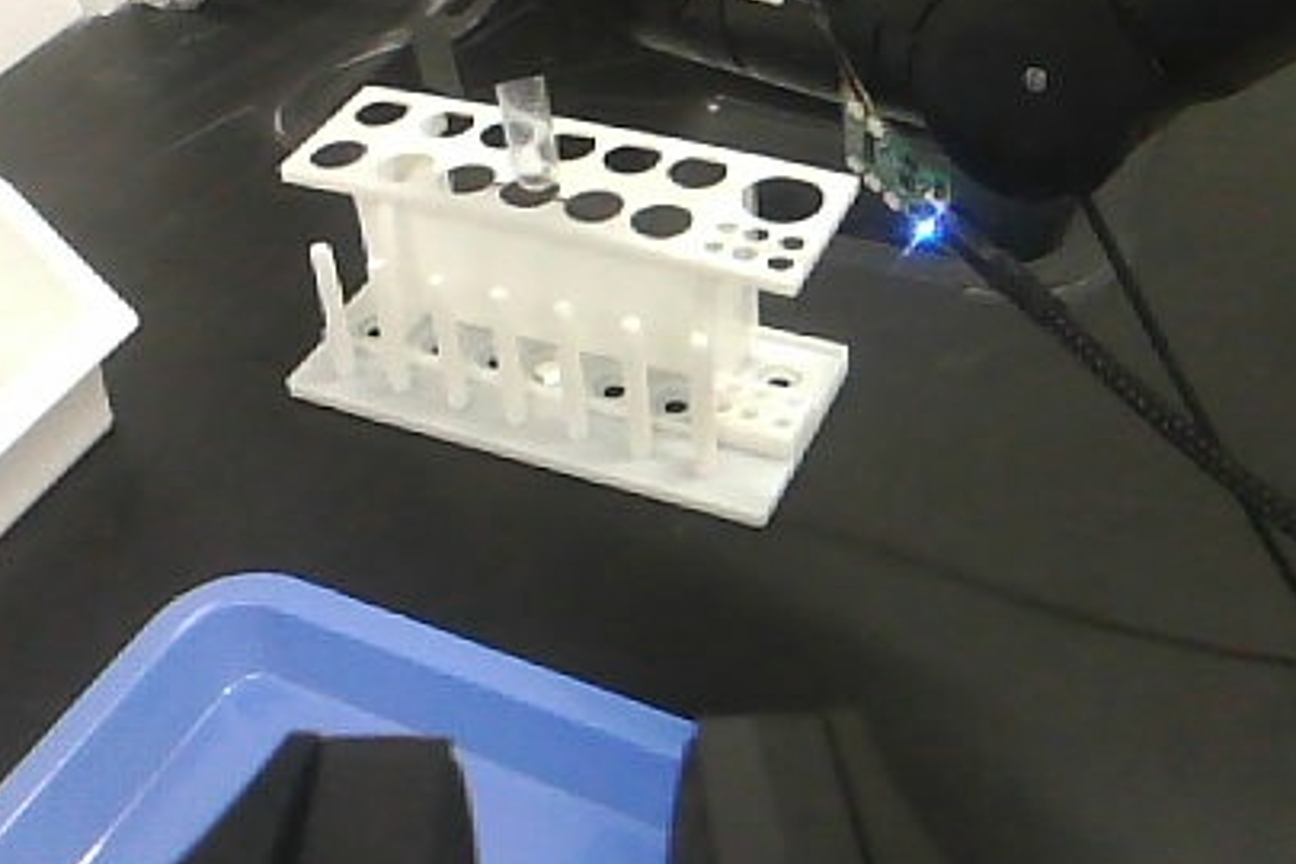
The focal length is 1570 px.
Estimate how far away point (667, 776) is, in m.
0.48
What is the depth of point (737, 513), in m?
0.59
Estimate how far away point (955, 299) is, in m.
0.68
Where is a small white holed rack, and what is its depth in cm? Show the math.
Location: (564, 328)
Endpoints: (521, 459), (596, 125)
Apparent span = √((596 − 521)² + (459 − 125)²) = 342 px
Actual span ≈ 13.6 cm
Depth = focal length × actual span ÷ apparent span = 1570 × 13.6 ÷ 342 = 62.4 cm
